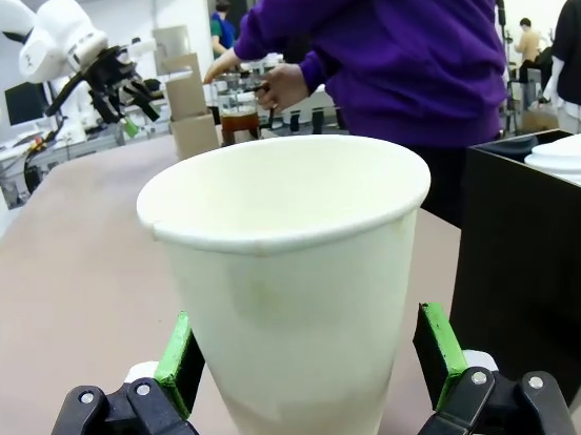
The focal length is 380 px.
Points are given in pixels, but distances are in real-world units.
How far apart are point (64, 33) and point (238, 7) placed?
6.282 meters

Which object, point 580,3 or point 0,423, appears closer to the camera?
point 0,423

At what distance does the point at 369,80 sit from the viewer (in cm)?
56.5

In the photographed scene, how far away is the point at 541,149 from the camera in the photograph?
0.189 metres

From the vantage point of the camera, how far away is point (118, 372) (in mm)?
253

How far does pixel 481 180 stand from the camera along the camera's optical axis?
0.622 ft

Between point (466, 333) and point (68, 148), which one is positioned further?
point (68, 148)

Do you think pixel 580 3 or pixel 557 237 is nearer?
pixel 557 237

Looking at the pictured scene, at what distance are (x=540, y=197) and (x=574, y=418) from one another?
0.145 m

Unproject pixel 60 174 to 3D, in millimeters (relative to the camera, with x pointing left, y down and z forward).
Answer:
(590, -110, 858)

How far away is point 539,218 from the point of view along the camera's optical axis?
0.519 ft

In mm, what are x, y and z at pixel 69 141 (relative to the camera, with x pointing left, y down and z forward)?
(1357, -472, 2061)

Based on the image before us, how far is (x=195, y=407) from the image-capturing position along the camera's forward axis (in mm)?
222

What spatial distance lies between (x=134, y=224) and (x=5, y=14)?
612 mm

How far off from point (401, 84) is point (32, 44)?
2.245 feet

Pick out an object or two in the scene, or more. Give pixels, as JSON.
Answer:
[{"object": "cup", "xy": [291, 263]}]

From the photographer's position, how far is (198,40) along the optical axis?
6.002 m

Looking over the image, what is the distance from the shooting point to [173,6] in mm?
5628
